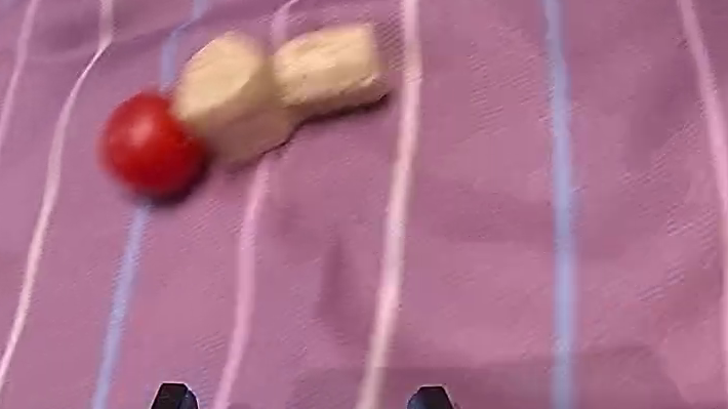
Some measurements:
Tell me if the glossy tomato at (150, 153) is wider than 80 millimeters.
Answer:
Nope
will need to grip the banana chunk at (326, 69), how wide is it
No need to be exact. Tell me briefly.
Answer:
About 28 millimeters across.
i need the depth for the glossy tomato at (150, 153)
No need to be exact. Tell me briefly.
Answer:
175 millimeters or so.
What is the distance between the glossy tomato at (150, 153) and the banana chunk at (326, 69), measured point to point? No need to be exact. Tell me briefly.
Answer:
Best guess: 55 millimeters.
